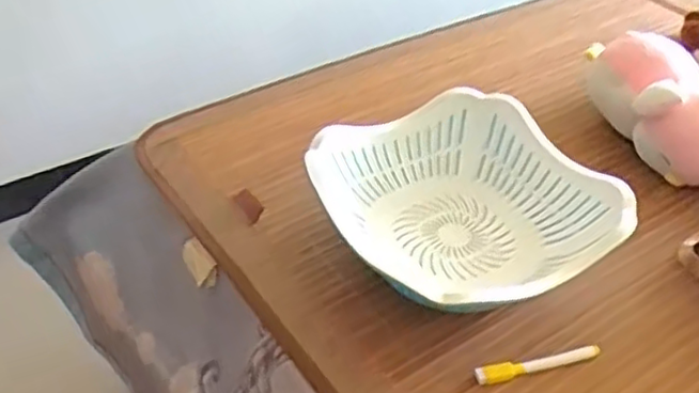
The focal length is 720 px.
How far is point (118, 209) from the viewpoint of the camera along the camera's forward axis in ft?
2.801

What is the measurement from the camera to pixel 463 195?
2.581 feet

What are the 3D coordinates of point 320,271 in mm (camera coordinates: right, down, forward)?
(-29, 74, 709)

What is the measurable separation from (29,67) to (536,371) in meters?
0.833

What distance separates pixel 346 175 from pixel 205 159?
0.190 m

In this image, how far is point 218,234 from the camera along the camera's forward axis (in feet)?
2.463

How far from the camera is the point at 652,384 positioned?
615 mm

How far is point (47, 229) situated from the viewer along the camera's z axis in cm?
93.2

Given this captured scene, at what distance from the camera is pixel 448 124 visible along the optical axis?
0.793 m

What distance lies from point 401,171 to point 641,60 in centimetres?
33.0

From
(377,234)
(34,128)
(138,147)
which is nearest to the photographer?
(377,234)

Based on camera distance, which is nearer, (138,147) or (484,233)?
(484,233)

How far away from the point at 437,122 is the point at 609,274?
0.784ft

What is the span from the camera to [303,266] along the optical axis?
712 mm

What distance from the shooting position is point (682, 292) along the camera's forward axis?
70.9 centimetres

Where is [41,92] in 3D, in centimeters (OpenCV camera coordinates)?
(-48.2, -16.3, 112.7)

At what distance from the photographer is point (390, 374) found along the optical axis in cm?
62.6

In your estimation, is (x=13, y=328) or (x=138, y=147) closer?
(x=138, y=147)

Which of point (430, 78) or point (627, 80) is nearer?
point (627, 80)

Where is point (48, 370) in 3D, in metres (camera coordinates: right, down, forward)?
(-0.580, 0.335, 1.391)

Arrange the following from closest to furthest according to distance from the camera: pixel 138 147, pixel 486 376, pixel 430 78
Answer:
pixel 486 376, pixel 138 147, pixel 430 78

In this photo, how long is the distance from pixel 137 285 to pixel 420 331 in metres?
0.345

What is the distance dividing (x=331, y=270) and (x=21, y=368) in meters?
0.945
